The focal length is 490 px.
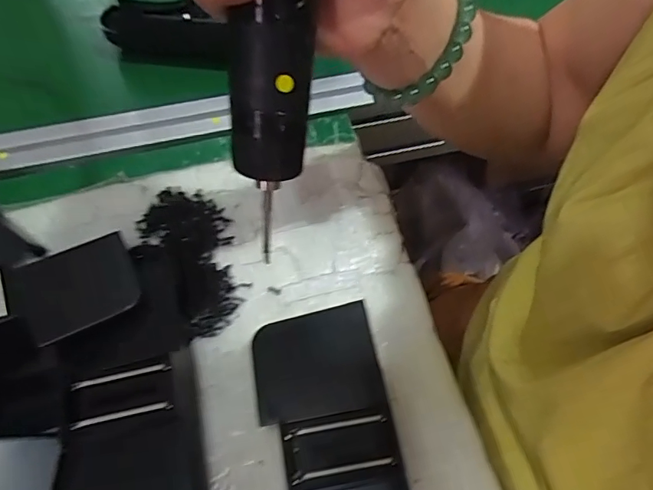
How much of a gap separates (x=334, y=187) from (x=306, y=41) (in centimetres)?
16.8

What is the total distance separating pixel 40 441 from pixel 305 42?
228 millimetres

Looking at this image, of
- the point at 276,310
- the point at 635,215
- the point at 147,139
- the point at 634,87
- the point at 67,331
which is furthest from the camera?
the point at 147,139

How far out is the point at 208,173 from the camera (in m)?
0.378

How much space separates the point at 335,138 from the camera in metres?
0.405

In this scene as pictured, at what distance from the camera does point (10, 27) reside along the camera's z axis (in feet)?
1.486

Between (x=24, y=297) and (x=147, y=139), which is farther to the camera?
(x=147, y=139)

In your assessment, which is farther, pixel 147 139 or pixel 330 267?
pixel 147 139

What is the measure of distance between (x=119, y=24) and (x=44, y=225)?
0.627 feet

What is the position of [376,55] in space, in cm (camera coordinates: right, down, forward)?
(2.3, -8.5, 23.2)

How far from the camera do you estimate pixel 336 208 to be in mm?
354

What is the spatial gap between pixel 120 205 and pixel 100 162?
5.5 cm

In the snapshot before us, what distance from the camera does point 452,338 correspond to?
0.414 meters

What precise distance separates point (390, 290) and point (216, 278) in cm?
11.4

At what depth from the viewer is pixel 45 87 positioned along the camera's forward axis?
0.489 metres

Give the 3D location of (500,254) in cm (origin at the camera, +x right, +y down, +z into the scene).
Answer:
(38.4, 2.3, 106.7)

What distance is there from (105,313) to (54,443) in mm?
72

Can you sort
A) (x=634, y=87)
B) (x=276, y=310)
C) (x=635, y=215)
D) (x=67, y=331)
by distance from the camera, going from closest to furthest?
(x=635, y=215) < (x=634, y=87) < (x=67, y=331) < (x=276, y=310)

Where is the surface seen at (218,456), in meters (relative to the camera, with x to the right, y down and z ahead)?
(-0.060, 0.118, 0.264)

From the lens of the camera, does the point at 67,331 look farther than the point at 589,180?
Yes

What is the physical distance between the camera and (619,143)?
19.1 cm

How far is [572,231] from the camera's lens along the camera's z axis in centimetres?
20.9

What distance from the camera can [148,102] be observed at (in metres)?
0.487
